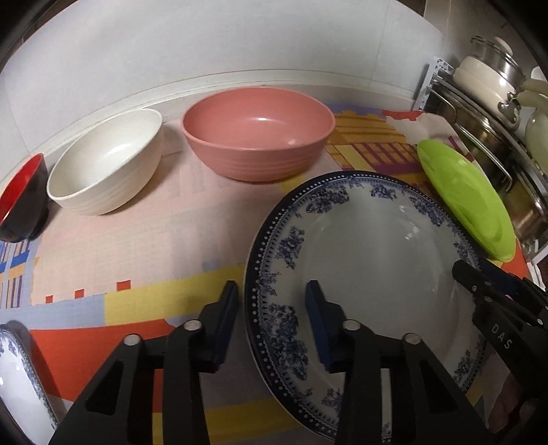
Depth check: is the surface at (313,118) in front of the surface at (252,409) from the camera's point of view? nope
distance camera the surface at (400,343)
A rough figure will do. approx. 64 millimetres
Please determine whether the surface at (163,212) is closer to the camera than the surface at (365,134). yep
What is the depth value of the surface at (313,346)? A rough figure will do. approx. 101 millimetres
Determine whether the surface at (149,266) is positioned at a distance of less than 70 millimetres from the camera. nope
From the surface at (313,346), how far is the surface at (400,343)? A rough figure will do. approx. 50 millimetres
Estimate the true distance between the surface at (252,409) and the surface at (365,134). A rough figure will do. approx. 309 millimetres
